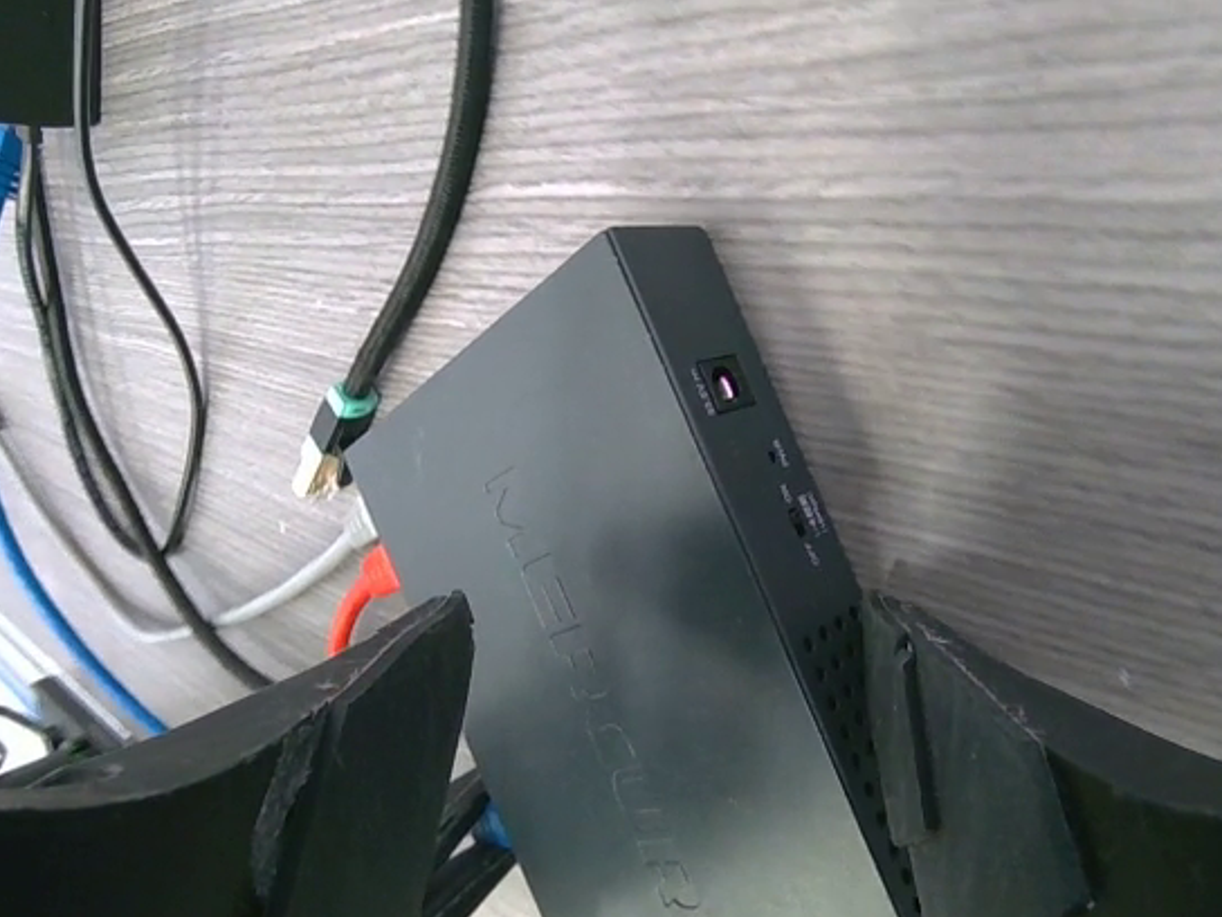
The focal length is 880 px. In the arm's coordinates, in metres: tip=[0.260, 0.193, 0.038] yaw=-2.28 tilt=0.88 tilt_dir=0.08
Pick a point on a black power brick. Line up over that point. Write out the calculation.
Black power brick: pixel (16, 21)
Spot straight below the gripper: (665, 622)
Offset right in the picture ≈ -0.253 m
Offset up in the picture ≈ 0.124 m
Picture right, in the arm's axes = (cos(yaw), sin(yaw)) = (cos(-2.28), sin(-2.28)) = (-0.651, -0.759)
Picture up, in the arm's axes = (-sin(yaw), cos(yaw)) = (0.759, -0.651)
Move = offset right × picture right + offset up × picture up = -0.253 × (-0.651, -0.759) + 0.124 × (0.759, -0.651) = (0.259, 0.111) m
Target = tip + move = (0.260, 0.193) + (0.259, 0.111) = (0.519, 0.304) m
Distance to move = √(0.259² + 0.111²) = 0.282 m
Lined up before moving (within 0.02 m)? 0.282 ≥ 0.02, so no
